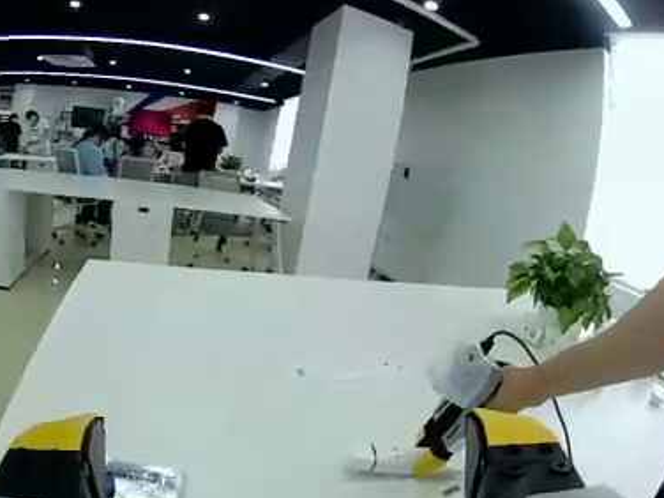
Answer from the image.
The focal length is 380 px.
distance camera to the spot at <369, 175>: 118 in
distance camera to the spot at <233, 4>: 121 in
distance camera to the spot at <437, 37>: 123 in
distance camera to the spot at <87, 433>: 3 in
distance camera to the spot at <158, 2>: 117 in
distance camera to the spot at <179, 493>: 13 in
